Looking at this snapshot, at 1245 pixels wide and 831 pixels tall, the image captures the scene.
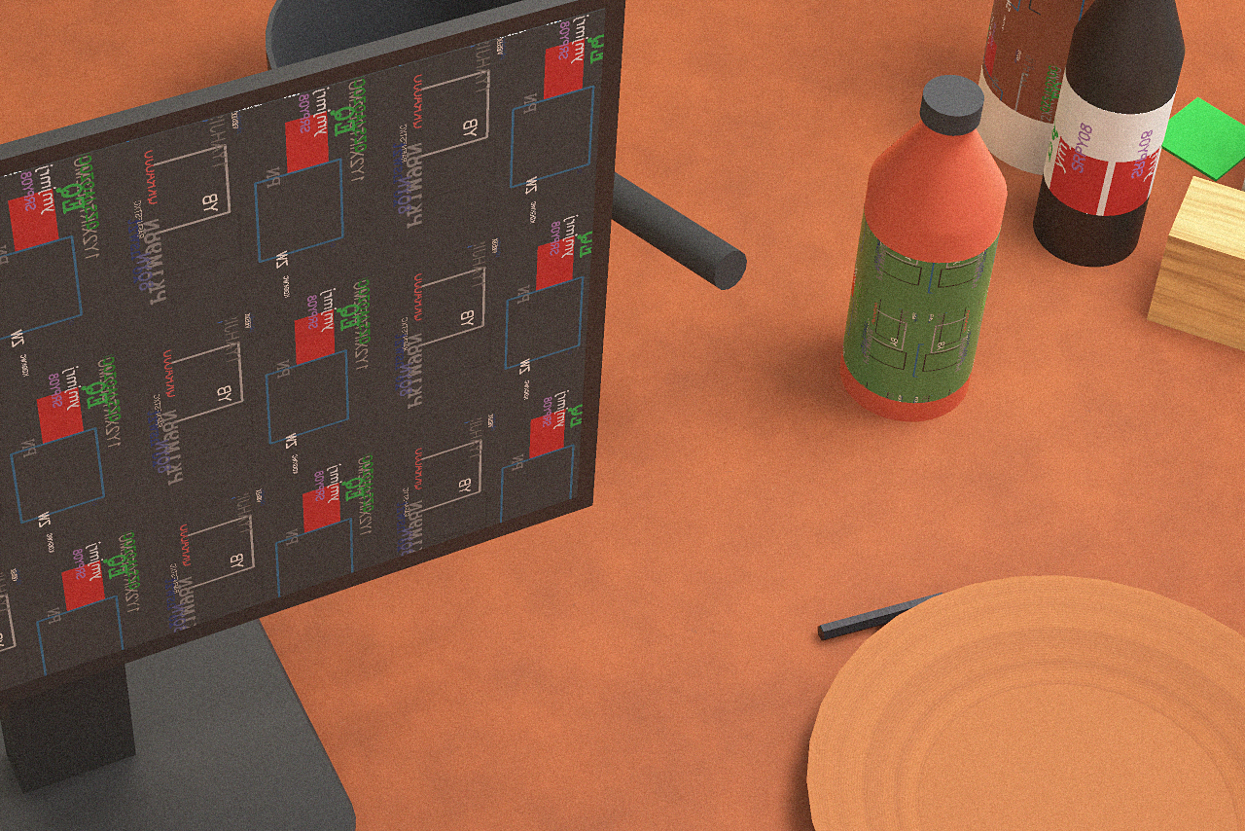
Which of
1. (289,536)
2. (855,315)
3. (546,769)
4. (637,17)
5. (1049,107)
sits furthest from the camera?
(637,17)

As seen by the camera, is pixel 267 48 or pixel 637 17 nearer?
pixel 267 48

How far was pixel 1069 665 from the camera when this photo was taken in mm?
1472

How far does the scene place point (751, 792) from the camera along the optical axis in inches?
55.95

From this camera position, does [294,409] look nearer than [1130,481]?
Yes

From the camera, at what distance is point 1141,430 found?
5.211 ft

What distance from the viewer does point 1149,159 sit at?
5.304ft

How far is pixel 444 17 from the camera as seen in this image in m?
1.72

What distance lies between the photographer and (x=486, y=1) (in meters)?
1.70

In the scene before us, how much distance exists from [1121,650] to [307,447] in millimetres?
438

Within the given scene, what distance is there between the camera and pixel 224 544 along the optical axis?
1.31m

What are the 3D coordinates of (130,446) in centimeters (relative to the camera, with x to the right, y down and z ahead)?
(-20.3, 1.3, 123.6)

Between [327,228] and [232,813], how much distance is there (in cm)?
32.8

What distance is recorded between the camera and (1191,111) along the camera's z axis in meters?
1.76

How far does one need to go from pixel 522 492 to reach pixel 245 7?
1.702 ft

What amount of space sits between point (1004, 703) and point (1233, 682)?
113 millimetres

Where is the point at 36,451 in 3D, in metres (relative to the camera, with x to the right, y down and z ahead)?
(-0.237, 0.014, 1.212)

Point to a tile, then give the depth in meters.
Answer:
(1205,139), 1.741 meters
